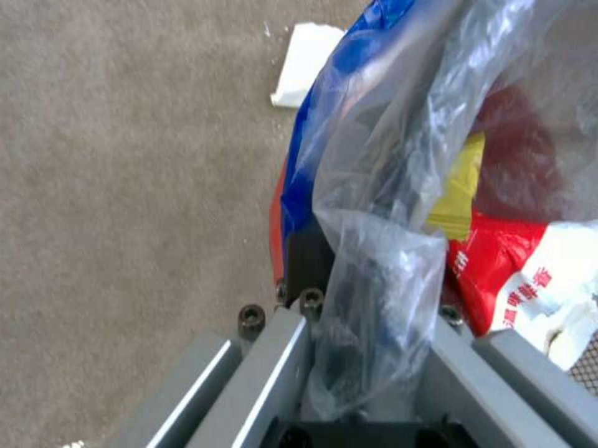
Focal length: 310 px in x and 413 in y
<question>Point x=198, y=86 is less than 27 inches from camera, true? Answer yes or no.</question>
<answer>yes</answer>
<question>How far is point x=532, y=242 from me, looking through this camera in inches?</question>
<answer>From where the picture was taken, point x=532, y=242 is about 7.8 inches away.</answer>
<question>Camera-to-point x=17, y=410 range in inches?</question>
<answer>From the viewpoint of this photo, point x=17, y=410 is 14.1 inches away.</answer>
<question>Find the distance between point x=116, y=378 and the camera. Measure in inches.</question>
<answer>The camera sees point x=116, y=378 at a depth of 15.2 inches.</answer>
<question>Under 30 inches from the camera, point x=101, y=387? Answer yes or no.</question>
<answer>yes</answer>
